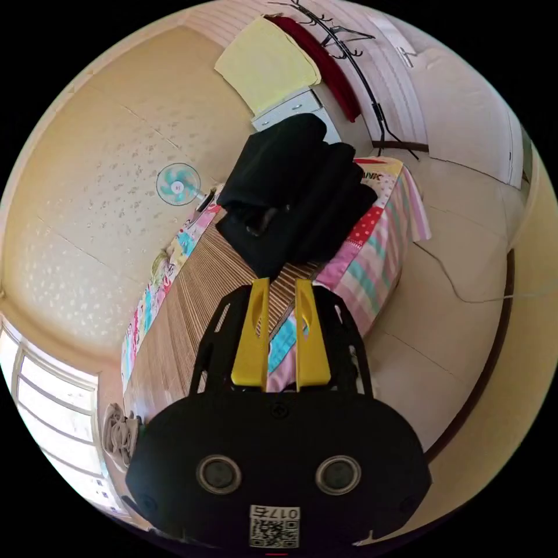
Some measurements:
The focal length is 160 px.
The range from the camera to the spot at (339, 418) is 41 millimeters.
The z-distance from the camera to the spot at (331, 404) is 45 millimeters.
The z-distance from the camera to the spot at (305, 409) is 44 millimeters.
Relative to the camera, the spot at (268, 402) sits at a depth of 46 millimeters.
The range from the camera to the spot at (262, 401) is 47 millimeters.
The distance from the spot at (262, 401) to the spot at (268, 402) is 2 millimeters.
